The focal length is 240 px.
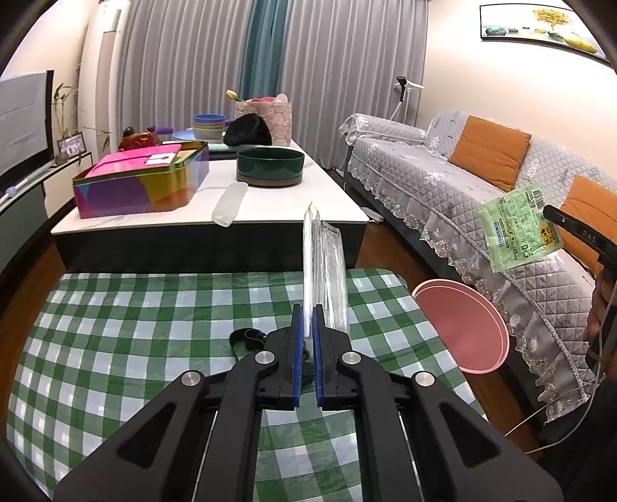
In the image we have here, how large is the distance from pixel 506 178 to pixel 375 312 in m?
1.241

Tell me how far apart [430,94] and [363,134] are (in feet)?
3.433

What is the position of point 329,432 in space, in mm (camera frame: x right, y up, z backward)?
(21, -185, -192)

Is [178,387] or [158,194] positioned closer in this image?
[178,387]

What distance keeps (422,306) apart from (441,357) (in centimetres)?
23.0

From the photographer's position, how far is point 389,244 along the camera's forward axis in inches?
44.89

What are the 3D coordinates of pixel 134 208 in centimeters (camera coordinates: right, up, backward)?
(-28.3, 7.0, -30.4)

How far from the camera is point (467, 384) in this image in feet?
0.761

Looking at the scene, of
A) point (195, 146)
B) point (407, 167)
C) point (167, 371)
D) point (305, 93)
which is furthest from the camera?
point (305, 93)

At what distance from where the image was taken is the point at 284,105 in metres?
0.734

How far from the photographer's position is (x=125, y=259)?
1.018ft

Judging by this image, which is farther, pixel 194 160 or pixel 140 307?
pixel 194 160

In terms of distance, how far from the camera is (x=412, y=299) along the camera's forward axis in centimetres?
37.0

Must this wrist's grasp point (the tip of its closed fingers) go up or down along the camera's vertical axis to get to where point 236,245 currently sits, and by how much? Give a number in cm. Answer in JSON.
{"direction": "up", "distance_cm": 4.5}

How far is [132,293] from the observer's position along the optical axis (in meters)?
0.302

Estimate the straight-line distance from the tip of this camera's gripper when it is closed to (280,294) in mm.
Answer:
232

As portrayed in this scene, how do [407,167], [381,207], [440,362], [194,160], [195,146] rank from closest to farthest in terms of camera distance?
[440,362], [194,160], [195,146], [407,167], [381,207]

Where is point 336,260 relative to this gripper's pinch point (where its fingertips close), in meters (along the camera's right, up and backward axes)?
(0.020, 0.029, -0.040)

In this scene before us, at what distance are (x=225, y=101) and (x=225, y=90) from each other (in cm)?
10.4

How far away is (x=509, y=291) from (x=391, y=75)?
2217 mm

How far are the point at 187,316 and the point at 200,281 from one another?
7.1 centimetres

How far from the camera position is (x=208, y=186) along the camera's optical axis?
1.391 ft

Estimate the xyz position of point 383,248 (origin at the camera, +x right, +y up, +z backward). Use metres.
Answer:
(0.358, 0.014, -1.104)

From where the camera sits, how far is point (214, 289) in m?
0.344

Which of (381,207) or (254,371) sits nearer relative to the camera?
(254,371)

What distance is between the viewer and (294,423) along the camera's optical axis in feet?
0.649

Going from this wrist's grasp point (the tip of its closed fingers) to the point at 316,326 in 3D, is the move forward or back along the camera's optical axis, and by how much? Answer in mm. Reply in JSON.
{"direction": "back", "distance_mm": 25}
